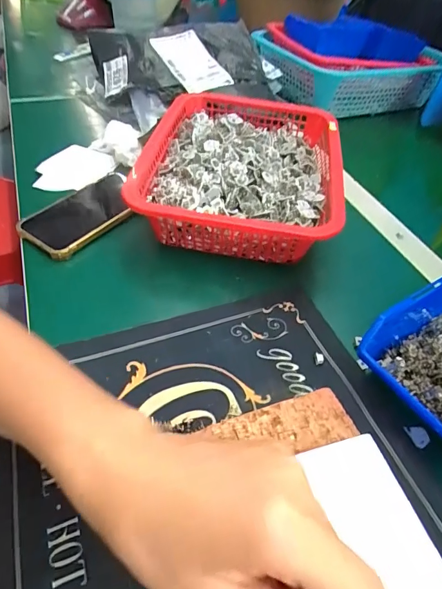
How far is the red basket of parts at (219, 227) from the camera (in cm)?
47.1
